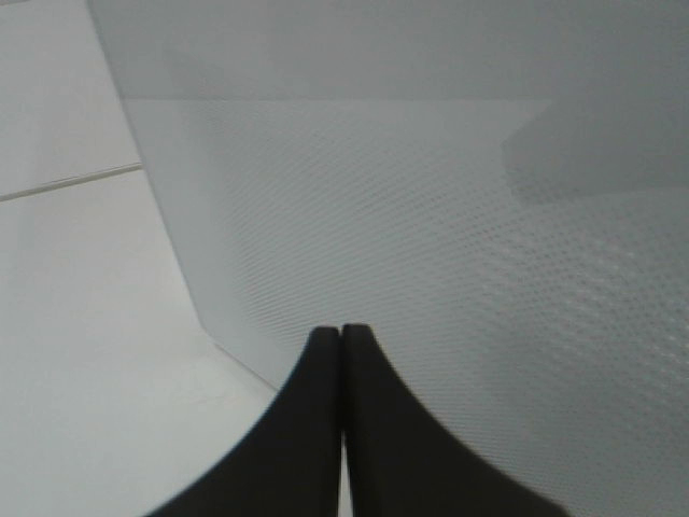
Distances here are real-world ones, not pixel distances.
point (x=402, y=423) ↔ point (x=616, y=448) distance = 4.1 inches
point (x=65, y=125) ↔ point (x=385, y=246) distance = 22.6 inches
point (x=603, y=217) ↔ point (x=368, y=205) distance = 2.8 inches
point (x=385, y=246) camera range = 6.9 inches
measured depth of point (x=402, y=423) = 3.1 inches
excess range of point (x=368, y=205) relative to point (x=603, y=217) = 2.0 inches
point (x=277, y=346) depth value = 10.8 inches
